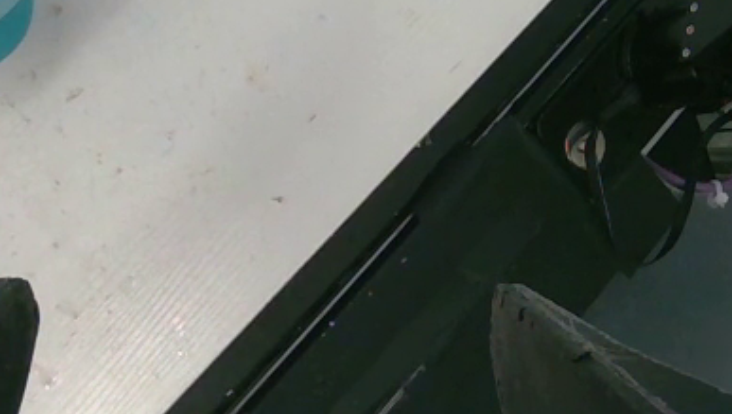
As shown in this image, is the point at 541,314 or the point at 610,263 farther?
the point at 610,263

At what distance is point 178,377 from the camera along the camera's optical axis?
445 mm

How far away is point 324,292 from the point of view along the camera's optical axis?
48.0cm

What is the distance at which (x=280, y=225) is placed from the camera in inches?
18.29

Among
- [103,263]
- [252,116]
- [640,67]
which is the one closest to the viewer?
[103,263]

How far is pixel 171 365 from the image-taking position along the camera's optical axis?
443 mm

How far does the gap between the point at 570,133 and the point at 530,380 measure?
16.70 inches

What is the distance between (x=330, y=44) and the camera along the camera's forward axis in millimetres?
471

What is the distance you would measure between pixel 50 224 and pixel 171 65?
0.349 ft

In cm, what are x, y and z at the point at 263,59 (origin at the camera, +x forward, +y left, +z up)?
(45.6, 5.8, 8.3)

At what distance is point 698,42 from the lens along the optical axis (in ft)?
1.554

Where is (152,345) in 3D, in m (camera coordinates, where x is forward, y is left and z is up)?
(0.439, 0.117, -0.075)

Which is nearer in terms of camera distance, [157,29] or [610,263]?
[157,29]

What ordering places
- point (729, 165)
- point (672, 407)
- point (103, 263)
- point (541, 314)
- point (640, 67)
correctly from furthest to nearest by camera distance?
point (729, 165), point (640, 67), point (103, 263), point (541, 314), point (672, 407)

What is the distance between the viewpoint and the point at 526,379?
130mm

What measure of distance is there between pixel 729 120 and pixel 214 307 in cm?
37.2

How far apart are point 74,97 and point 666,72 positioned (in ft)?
1.157

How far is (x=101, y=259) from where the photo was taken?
0.425 metres

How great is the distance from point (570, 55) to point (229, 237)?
9.86 inches

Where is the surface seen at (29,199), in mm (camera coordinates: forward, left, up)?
(409, 175, 4)

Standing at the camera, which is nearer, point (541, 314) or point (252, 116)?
point (541, 314)

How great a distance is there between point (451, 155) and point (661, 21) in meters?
0.153

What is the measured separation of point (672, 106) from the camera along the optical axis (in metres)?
0.552
